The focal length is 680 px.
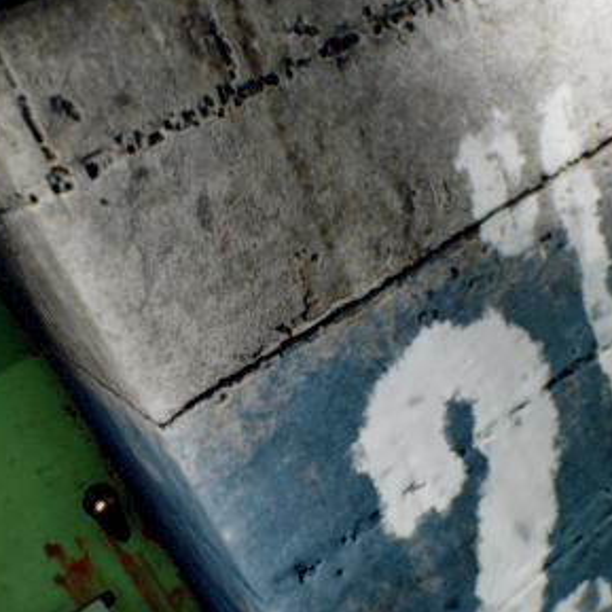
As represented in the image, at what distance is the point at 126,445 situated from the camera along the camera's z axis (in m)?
1.51

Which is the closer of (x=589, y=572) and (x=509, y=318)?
(x=509, y=318)

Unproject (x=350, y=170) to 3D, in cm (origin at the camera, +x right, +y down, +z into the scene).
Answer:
(6, -19, 103)

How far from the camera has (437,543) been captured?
1158mm

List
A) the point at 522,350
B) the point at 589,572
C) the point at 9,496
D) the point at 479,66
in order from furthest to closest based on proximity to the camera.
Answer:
the point at 9,496
the point at 589,572
the point at 522,350
the point at 479,66

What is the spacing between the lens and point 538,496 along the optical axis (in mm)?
1269

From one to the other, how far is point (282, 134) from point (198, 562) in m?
1.09

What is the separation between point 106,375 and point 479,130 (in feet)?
2.35

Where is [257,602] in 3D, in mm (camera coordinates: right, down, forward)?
(-81, 487, 1051)

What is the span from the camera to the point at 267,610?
1002mm

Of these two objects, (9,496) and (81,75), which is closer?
(81,75)

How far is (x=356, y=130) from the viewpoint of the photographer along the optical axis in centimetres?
103

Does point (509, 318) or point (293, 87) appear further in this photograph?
point (509, 318)

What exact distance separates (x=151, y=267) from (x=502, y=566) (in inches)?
33.6

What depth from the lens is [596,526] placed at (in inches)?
53.3

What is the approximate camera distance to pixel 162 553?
6.56 ft

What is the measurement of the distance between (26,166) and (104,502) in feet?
4.11

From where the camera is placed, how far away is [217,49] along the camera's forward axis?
36.1 inches

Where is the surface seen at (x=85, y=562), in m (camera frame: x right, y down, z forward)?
(-0.66, 0.76, 1.88)

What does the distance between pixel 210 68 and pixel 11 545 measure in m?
1.48

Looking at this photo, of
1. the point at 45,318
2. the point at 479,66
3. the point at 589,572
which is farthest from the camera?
the point at 45,318

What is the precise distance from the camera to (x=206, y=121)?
915mm

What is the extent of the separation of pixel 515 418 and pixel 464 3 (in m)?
0.67
